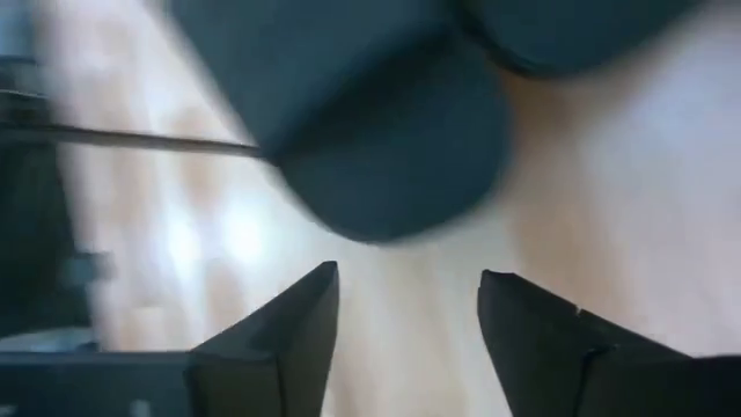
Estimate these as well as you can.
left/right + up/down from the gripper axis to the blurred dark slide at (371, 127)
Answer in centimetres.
left 1.1; up 3.5
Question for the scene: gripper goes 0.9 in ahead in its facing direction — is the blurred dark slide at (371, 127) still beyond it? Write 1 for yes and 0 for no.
1
